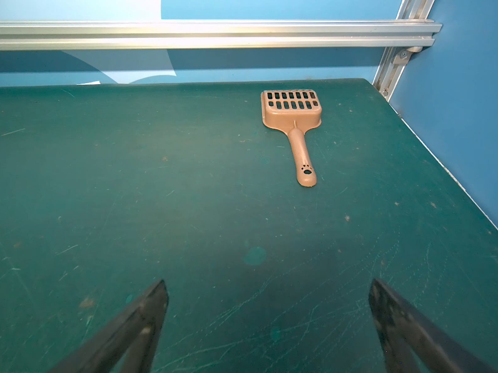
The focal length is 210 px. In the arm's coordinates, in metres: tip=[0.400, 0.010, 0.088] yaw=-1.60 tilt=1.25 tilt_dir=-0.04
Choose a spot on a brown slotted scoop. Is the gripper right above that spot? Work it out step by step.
Brown slotted scoop: at (293, 109)
Going straight down, the gripper lands at: (261, 338)
Offset right in the picture ≈ 0.042 m
Offset up in the picture ≈ 0.253 m
Picture right, in the arm's axes = (cos(yaw), sin(yaw)) = (cos(-1.60), sin(-1.60)) = (-0.029, -1.000)
Picture up, in the arm's axes = (-sin(yaw), cos(yaw)) = (1.000, -0.029)
Move = offset right × picture right + offset up × picture up = 0.042 × (-0.029, -1.000) + 0.253 × (1.000, -0.029) = (0.252, -0.049) m
Target = tip + move = (0.400, 0.010) + (0.252, -0.049) = (0.652, -0.039) m
Length of the move = √(0.252² + (-0.049)²) = 0.257 m
Lined up (within 0.02 m)? 0.257 ≥ 0.02, so no
